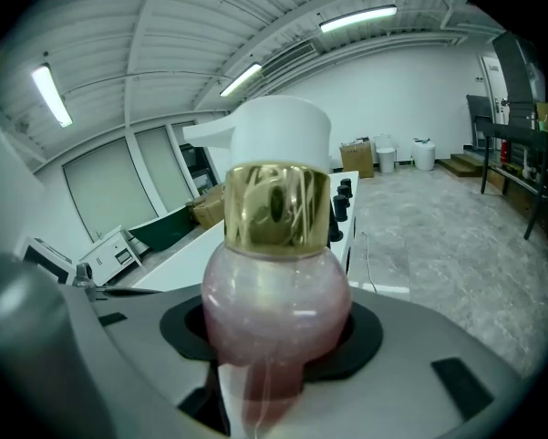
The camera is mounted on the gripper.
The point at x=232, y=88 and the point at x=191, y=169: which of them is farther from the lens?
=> That would be the point at x=191, y=169.
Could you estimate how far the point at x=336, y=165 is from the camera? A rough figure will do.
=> 2.9 meters or so.
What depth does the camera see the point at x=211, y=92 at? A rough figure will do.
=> 2.2 meters from the camera.
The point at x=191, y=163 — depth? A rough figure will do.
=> That's 3.0 meters.
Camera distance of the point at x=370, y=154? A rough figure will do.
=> That's 1.9 meters.
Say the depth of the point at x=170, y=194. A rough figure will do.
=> Roughly 2.6 meters.
